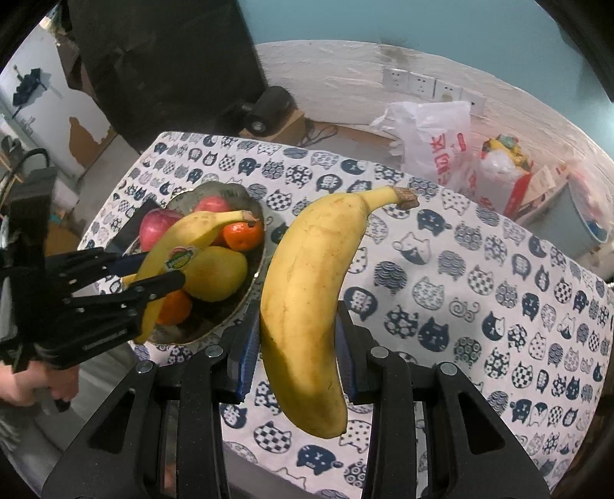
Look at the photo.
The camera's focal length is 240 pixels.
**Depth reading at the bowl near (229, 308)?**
Around 26.1 centimeters

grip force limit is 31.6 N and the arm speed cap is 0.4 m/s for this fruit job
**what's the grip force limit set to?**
31.6 N

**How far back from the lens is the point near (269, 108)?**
Around 77.6 centimeters

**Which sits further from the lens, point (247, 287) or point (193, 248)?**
Point (247, 287)

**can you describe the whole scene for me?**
a black gripper is holding a banana above a table covered in a cloth with a dark blue, grey and white cat pattern. on the left, another black gripper is at a bowl of mixed fruit, with a hand below it. behind the table there's a plastic bag, some clutter and a wall with power sockets.

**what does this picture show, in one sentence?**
a gripper's view of a banana held over a patterned tablecloth, with a second gripper reaching into a fruit bowl on the left.

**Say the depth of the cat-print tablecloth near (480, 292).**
Around 22.5 centimeters

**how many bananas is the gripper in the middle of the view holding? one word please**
one

